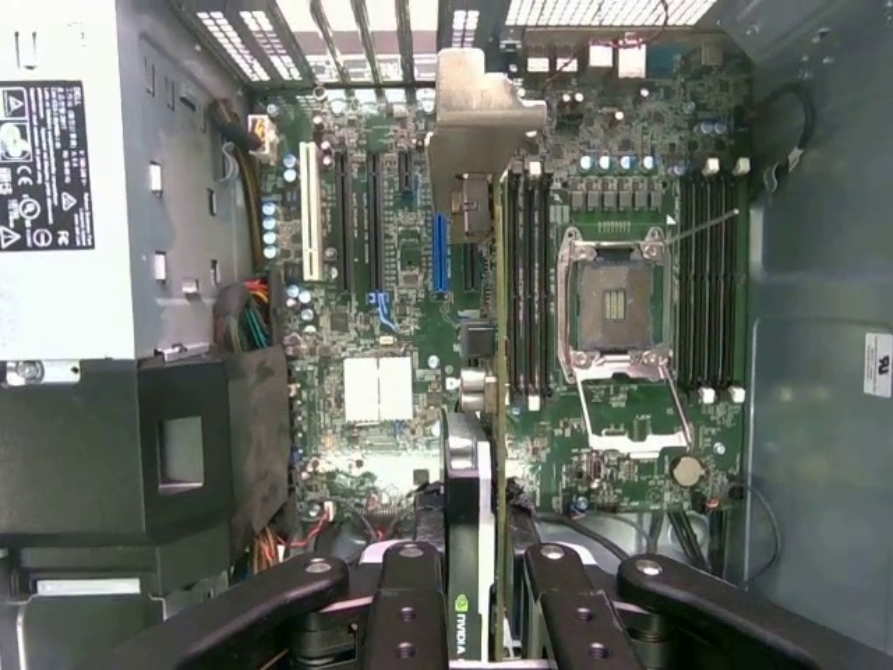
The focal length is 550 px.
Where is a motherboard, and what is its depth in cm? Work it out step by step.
Pixel: (624, 338)
Edge pixels: (287, 295), (746, 275)
Size in pixels = sqrt((746 - 287)^2 + (295 - 275)^2) = 459 px
Real size: about 30.3 cm
Depth = focal length * real size / size in pixels = 550 * 30.3 / 459 = 36.3 cm
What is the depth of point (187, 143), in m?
0.27
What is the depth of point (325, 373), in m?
0.36
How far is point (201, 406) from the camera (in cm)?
23.9
